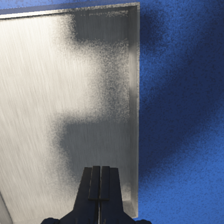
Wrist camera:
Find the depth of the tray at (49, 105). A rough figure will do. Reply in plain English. The z-distance from the camera to the tray at (49, 105) is 257 mm.
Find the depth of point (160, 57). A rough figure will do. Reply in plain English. The z-distance from the camera to point (160, 57) is 259 mm.
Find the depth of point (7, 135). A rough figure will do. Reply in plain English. The z-distance from the camera to point (7, 135) is 264 mm.
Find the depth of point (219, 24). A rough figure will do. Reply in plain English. The z-distance from the camera to point (219, 24) is 254 mm.
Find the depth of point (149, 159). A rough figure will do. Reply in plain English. The z-distance from the camera to point (149, 159) is 328 mm.
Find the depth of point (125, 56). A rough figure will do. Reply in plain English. The z-distance from the camera to point (125, 56) is 247 mm.
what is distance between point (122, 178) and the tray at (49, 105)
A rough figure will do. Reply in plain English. Point (122, 178) and the tray at (49, 105) are 146 mm apart.
